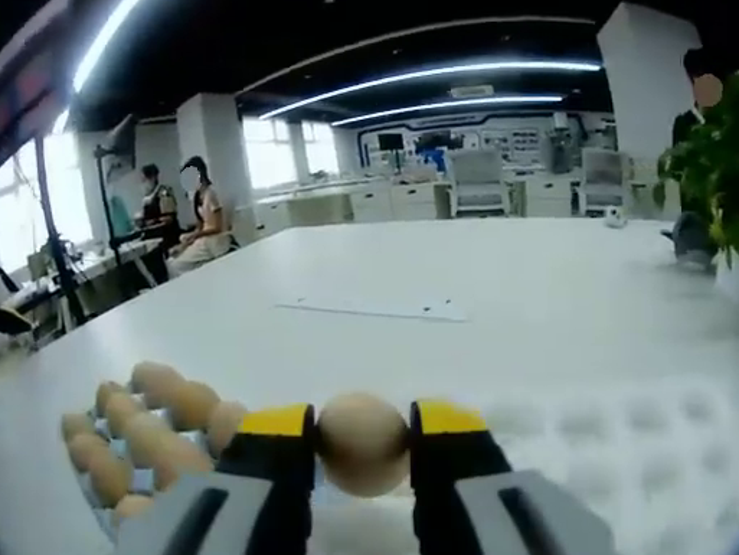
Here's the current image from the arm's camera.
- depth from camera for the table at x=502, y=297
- That's 37.7 cm.
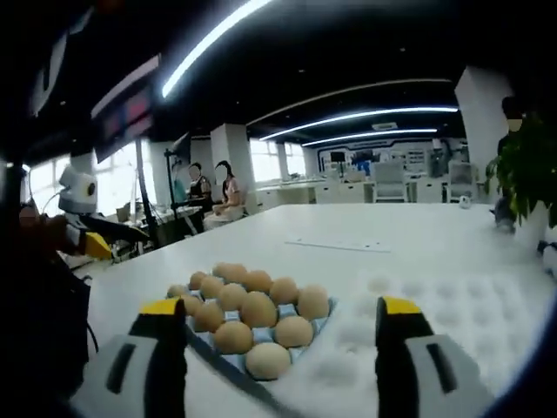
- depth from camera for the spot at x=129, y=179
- That's 314.5 cm.
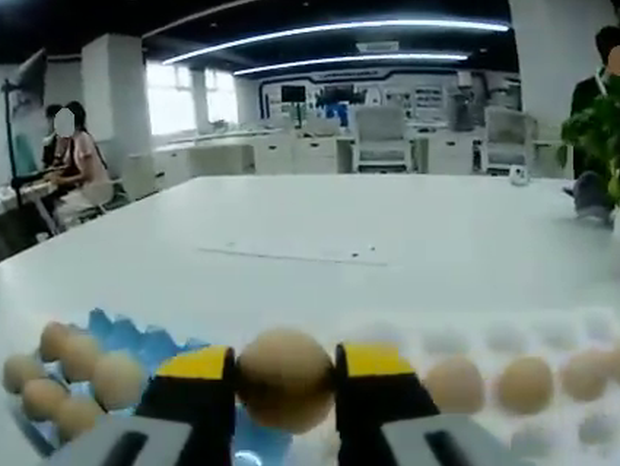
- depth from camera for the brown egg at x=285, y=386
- That's 9.7 cm.
